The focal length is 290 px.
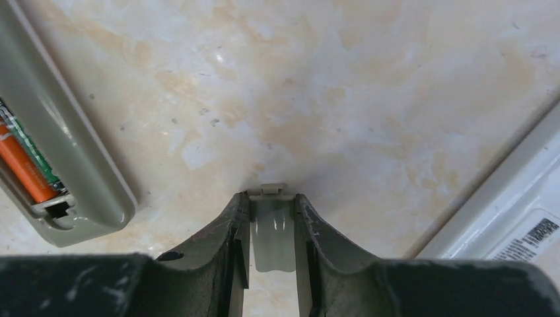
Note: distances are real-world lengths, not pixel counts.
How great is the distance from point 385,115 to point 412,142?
2.0 cm

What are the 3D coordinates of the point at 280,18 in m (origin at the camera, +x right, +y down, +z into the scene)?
(0.000, -0.059, 0.117)

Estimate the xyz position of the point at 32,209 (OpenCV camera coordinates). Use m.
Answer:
(-0.114, 0.022, 0.129)

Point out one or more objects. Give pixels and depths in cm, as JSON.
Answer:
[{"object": "remote", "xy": [66, 158], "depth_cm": 12.1}, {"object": "grey battery cover", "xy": [273, 230], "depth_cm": 15.2}]

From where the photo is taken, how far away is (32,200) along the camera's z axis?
12.9 cm

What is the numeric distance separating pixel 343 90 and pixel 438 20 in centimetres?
4.8

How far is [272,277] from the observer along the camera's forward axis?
0.17m

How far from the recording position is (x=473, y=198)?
0.15 metres

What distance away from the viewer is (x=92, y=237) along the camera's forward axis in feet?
0.45

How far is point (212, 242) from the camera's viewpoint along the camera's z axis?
85 mm

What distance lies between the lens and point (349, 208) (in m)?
0.15

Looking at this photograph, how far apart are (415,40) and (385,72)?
17 millimetres

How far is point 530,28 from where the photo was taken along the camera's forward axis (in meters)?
0.12

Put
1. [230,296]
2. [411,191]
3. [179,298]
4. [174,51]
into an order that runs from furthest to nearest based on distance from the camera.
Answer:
[411,191]
[174,51]
[230,296]
[179,298]

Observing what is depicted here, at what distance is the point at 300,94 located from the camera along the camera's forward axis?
0.426 ft

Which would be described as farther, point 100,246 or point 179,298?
point 100,246

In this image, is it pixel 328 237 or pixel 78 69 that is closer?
pixel 328 237

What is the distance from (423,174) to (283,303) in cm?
11.7
